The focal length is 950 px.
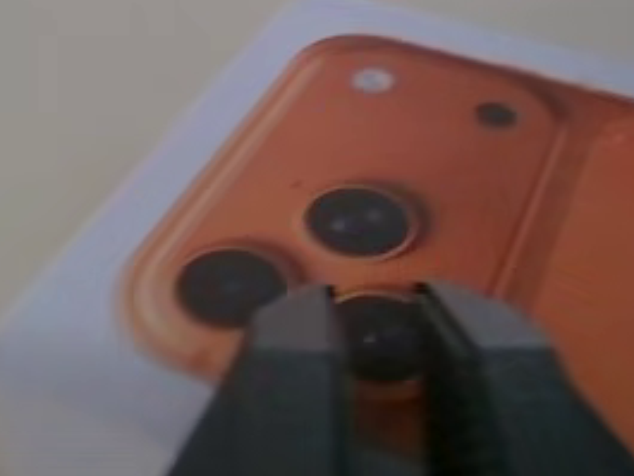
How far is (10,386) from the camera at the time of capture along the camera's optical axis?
11.2 cm

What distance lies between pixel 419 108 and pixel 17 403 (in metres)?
0.072

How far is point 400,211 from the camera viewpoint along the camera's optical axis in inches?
5.03

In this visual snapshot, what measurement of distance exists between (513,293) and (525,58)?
54mm

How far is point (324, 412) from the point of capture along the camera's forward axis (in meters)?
0.074

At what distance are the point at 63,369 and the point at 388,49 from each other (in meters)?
0.078

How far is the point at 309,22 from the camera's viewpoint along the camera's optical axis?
0.163 m

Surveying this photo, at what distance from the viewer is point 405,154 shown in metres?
0.136

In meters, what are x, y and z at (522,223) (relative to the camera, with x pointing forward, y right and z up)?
(0.127, 0.027, 0.002)

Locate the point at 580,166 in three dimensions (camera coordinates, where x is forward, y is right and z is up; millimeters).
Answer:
(136, 37, 10)

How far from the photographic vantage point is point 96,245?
123 mm

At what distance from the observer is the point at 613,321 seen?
0.115 m

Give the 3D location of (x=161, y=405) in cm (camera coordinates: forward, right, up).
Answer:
(10.4, -1.7, -1.9)

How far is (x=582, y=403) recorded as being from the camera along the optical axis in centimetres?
7.7

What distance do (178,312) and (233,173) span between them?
0.025 meters

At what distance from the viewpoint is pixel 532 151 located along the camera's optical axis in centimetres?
13.8

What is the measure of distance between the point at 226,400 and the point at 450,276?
0.164ft
